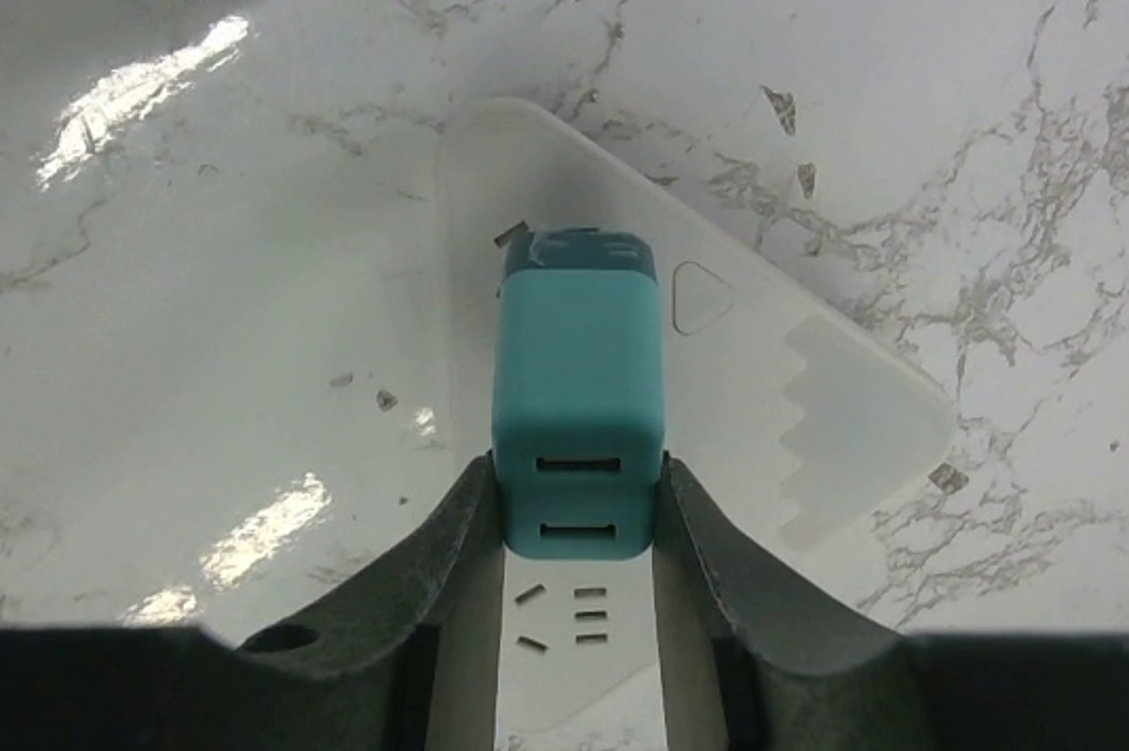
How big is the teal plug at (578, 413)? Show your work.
True size ≈ 5.9 cm
Edge pixels: (578, 230), (578, 557)
Apparent size = 557 - 230 = 327 px
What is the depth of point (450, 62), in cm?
18.6
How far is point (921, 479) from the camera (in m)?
0.25
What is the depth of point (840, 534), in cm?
25.4
